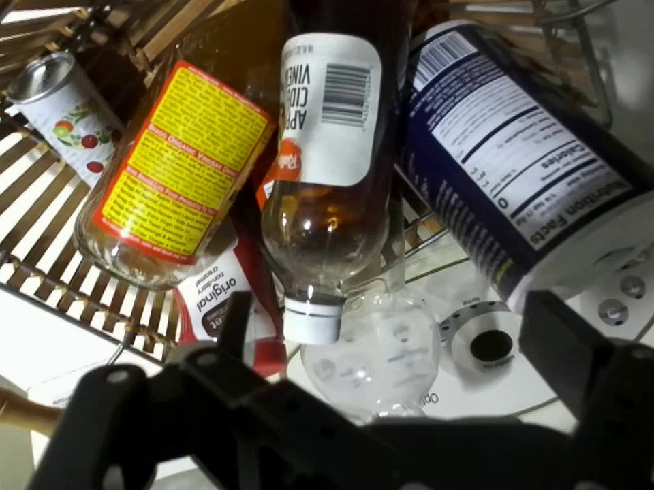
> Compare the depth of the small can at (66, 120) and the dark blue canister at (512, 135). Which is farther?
The small can.
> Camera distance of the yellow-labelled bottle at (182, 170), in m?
Maybe 0.248 m.
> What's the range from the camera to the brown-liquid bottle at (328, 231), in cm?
22.6 cm from the camera.
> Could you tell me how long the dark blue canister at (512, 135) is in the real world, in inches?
Maybe 4.7 in.
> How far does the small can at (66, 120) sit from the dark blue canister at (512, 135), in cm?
Roughly 22.6 cm.
